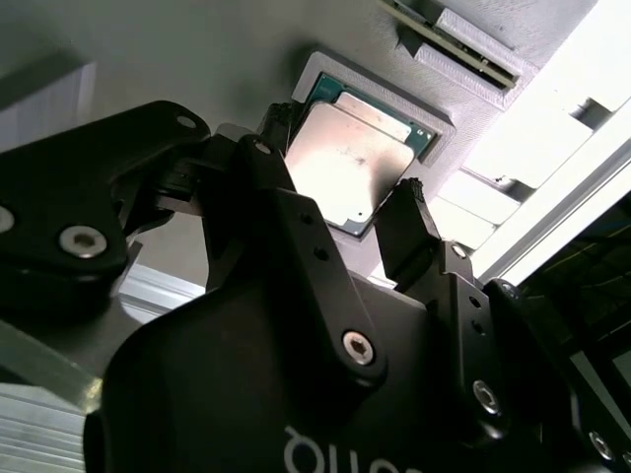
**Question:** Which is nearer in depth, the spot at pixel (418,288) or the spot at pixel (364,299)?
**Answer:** Pretty sure it's the spot at pixel (364,299).

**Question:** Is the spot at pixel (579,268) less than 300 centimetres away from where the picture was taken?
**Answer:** yes

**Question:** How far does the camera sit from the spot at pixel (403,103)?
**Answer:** About 13.3 centimetres from the camera.

